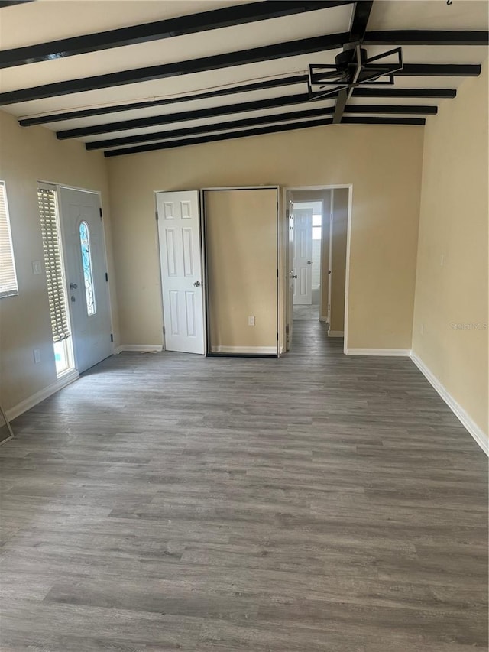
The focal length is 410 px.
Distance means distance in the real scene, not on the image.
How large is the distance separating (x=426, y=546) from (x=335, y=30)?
3200 millimetres

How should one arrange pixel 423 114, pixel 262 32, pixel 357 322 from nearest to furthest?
pixel 262 32
pixel 423 114
pixel 357 322

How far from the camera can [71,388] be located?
4391mm

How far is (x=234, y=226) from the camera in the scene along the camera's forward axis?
521 cm

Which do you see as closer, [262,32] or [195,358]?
[262,32]

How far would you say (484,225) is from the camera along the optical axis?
10.1 ft

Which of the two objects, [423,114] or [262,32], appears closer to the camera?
[262,32]

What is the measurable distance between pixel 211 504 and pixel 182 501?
0.19 metres

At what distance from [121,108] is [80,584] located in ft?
11.9

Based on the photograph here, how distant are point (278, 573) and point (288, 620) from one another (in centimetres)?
23

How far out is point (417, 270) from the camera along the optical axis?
4973 mm

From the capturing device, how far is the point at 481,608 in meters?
1.73

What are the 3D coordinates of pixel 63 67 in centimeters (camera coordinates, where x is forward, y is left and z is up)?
(287, 127, 182)

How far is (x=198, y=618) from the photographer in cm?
173

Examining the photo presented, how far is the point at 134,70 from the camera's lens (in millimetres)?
2998

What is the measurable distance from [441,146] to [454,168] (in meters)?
0.56

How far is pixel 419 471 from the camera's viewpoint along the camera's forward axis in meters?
2.72

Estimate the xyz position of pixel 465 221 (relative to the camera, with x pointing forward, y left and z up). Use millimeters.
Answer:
(3428, -1862, 881)

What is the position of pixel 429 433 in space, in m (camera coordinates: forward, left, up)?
(3.24, -1.47, -0.85)

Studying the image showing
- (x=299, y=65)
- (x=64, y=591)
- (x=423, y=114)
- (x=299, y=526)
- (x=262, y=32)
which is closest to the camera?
(x=64, y=591)

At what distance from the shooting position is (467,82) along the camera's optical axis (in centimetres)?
346

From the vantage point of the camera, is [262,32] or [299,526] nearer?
[299,526]

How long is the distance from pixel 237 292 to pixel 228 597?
12.9 ft
